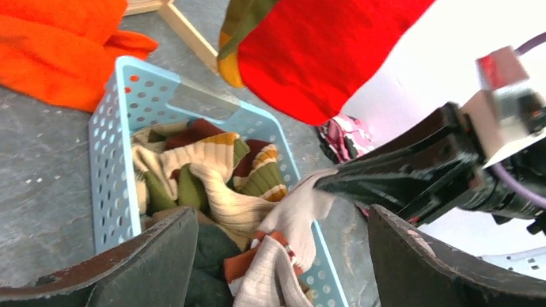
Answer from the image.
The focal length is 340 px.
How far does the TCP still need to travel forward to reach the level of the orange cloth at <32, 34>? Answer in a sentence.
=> I'd say 18.7 cm.
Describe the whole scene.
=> A light blue plastic basket full of striped and dark fabrics sits on a grey surface, with a black gripper reaching in from the right to a pale piece of fabric. Orange fabric lies at the upper left, and a red piece with yellow and green parts is at the top. Two dark gripper fingers show along the bottom edge.
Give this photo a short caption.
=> Robot grippers at a basket of colourful fabrics
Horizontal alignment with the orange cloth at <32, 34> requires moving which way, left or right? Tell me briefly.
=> Left, I think.
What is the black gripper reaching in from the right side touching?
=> A pale greyish-pink piece of fabric
